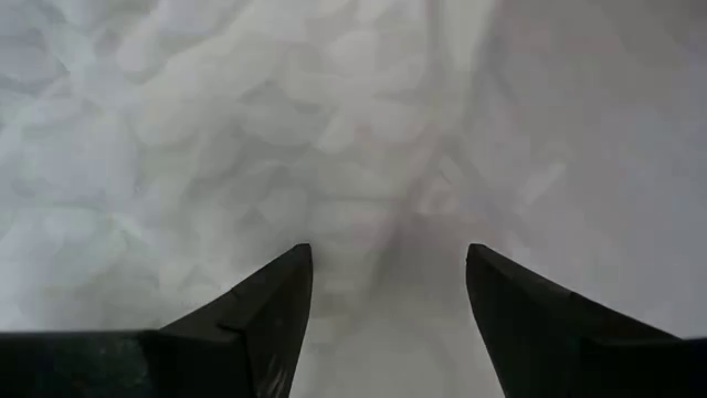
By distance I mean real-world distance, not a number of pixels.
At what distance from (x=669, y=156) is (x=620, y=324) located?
0.347 feet

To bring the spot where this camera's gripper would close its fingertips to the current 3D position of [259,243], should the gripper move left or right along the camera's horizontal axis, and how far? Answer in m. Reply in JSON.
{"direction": "left", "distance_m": 0.044}

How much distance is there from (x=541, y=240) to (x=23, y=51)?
0.193 m

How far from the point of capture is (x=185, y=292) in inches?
4.86

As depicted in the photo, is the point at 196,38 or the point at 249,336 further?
the point at 196,38

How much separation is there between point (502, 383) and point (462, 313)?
4.0 cm

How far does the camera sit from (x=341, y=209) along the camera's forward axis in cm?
12.6

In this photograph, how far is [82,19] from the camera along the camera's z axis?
12.1 cm

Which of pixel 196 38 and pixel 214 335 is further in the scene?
pixel 196 38

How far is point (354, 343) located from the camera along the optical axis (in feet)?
0.428

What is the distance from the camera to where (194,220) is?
0.404 feet

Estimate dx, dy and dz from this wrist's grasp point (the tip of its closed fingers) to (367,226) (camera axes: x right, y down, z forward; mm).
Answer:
(-6, -10, 17)

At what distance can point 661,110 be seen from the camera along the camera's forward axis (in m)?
0.130

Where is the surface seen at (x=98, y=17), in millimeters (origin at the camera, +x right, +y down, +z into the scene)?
(-87, -63, 121)

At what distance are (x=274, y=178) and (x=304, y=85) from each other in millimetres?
34

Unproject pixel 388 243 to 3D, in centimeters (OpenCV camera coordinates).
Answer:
(1.2, 1.5, 12.7)

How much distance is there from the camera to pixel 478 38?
0.421ft

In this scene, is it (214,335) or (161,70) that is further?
(161,70)

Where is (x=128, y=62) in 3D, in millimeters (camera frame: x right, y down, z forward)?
(-77, -47, 121)

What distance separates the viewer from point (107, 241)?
12.2 cm

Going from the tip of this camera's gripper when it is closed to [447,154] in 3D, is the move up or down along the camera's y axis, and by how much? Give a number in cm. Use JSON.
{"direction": "up", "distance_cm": 3.5}

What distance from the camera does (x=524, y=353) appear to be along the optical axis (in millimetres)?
78

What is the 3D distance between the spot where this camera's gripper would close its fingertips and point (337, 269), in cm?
2.5

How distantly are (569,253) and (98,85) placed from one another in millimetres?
177

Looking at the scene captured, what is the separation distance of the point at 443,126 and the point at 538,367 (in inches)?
3.25
